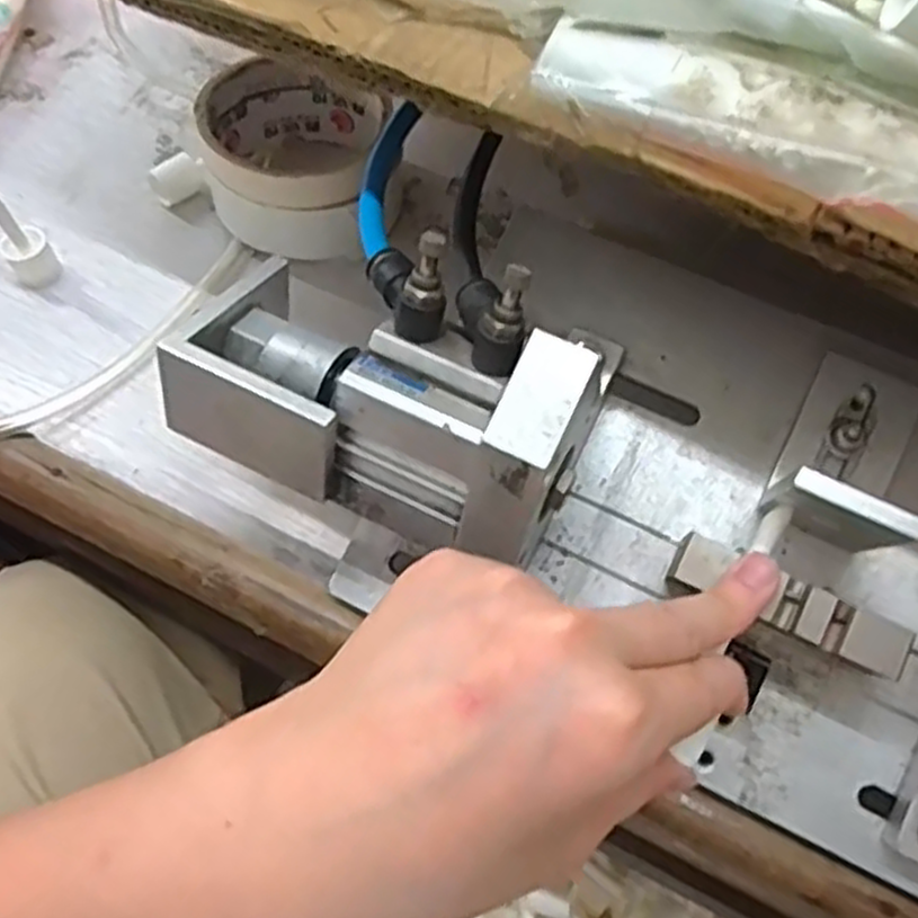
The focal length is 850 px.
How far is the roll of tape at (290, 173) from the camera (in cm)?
38.6
